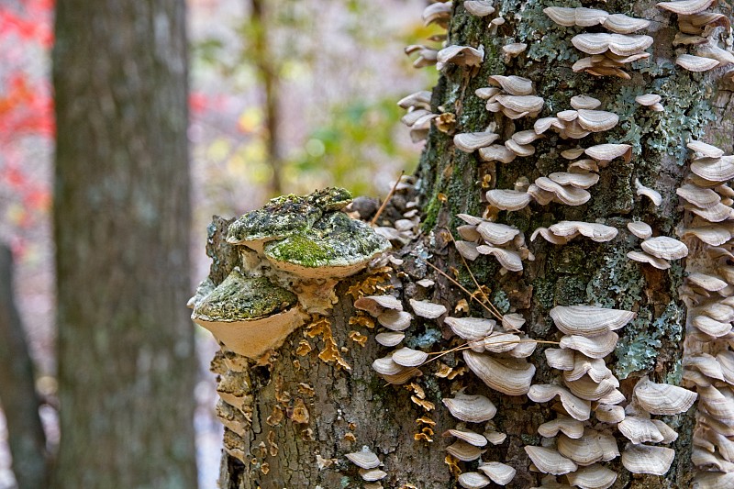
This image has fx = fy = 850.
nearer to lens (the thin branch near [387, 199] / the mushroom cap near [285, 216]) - The mushroom cap.
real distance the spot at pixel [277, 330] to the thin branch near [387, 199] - 14.7cm.
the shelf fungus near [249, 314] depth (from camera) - 47.8cm.
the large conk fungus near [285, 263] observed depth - 47.5cm.
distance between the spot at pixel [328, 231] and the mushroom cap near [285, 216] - 2.7cm.
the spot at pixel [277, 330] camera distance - 49.9cm.
